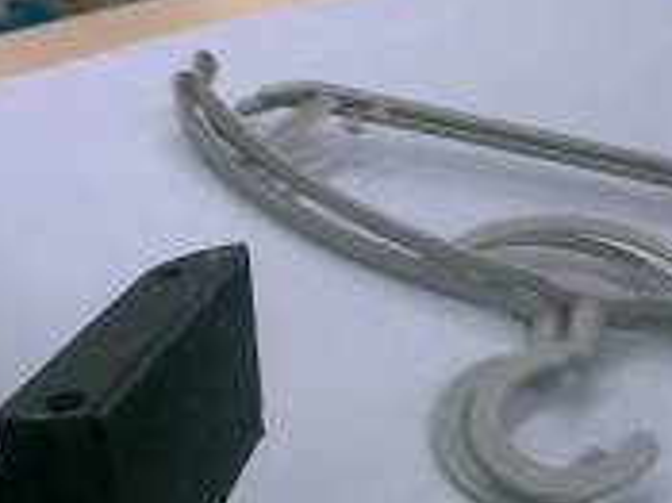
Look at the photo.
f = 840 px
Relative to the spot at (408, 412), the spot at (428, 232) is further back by 8 cm.
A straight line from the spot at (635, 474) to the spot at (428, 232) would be 15 cm long.
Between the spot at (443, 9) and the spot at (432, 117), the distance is 19 cm.
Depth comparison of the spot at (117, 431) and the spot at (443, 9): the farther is the spot at (443, 9).
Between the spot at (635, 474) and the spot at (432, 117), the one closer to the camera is the spot at (635, 474).
